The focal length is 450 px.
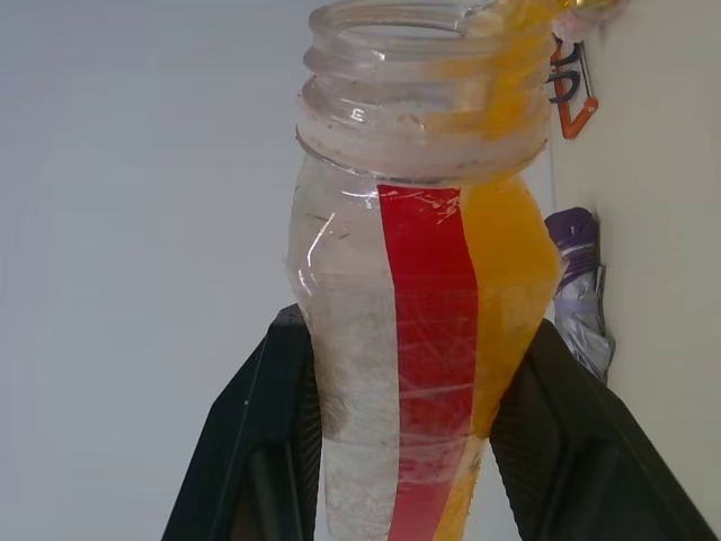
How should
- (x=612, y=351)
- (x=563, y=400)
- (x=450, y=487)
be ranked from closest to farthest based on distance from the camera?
(x=563, y=400) → (x=450, y=487) → (x=612, y=351)

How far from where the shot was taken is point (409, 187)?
0.06 metres

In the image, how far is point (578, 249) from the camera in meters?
0.47

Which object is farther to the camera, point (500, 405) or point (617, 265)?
point (617, 265)

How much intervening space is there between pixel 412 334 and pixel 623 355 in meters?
0.43

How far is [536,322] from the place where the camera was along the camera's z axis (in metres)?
0.07

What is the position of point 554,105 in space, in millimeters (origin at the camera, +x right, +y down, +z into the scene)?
(268, -228, 605)

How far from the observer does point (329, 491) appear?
0.297ft

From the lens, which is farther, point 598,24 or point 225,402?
point 598,24

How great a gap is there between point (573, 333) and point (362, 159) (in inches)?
17.69

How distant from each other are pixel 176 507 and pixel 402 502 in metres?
0.05

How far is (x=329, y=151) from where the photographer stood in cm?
6.5

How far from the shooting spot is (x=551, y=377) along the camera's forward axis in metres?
0.06

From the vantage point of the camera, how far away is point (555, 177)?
61.8 centimetres

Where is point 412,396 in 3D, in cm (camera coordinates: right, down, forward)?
(0.8, 1.9, 7.0)

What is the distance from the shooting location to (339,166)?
0.07 m

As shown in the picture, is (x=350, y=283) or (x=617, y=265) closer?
(x=350, y=283)

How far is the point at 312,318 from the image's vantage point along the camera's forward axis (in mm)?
69

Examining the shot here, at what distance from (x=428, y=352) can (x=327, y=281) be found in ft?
0.06

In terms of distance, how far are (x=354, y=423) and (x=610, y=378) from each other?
0.45m

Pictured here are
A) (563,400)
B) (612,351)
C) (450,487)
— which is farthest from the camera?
(612,351)

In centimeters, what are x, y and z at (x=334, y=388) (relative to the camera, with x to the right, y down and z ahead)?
(-0.4, 1.9, 7.4)

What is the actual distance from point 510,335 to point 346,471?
4.3 centimetres
